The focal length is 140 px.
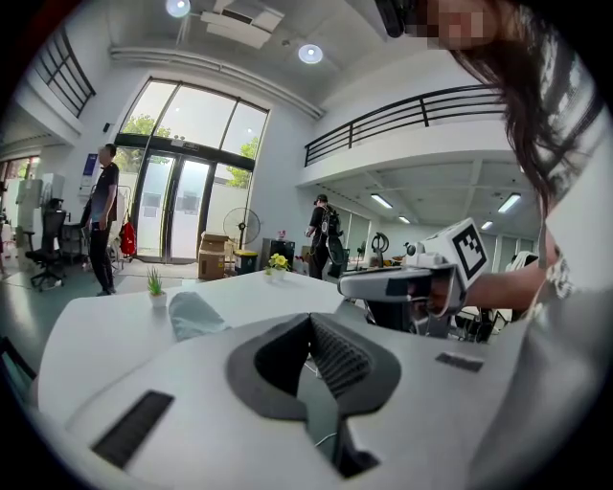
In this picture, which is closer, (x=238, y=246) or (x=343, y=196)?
(x=238, y=246)

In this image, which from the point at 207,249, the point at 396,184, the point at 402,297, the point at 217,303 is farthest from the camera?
the point at 396,184

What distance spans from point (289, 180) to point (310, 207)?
989 mm

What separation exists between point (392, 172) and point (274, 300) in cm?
318.7

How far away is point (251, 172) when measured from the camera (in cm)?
327.5

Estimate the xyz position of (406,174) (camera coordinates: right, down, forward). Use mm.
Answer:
(2039, -1388, 2420)

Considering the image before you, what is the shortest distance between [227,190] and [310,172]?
2071 millimetres

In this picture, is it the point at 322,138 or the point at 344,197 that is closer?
the point at 322,138

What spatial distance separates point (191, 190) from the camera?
2.549 m

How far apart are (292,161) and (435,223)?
210.04 inches

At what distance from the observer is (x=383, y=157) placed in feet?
6.268

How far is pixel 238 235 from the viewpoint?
3045 mm

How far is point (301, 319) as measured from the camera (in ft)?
0.330

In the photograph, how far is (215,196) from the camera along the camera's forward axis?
114.06 inches

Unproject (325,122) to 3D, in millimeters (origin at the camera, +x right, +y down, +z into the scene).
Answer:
(529, -3368, 3333)

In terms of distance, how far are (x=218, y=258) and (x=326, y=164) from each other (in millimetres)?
2953

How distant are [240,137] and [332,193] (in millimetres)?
3178

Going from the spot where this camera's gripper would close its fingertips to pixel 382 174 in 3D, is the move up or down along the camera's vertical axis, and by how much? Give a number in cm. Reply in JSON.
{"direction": "up", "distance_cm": 151.7}

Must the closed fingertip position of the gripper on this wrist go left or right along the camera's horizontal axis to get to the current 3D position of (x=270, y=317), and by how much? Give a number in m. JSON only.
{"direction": "left", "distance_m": 0.132}

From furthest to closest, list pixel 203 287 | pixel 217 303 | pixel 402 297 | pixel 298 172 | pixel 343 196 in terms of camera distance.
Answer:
pixel 343 196, pixel 298 172, pixel 203 287, pixel 217 303, pixel 402 297

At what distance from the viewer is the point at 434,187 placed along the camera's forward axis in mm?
2430

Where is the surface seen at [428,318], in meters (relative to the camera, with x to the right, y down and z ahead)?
(0.152, 0.094, 0.134)

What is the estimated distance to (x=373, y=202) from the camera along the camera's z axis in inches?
182.28

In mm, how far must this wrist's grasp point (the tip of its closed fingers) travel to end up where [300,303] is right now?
522

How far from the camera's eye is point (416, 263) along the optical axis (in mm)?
172

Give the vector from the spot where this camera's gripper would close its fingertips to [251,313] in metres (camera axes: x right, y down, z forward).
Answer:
(-0.202, 0.197, 0.351)

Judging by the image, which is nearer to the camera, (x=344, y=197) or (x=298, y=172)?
(x=298, y=172)
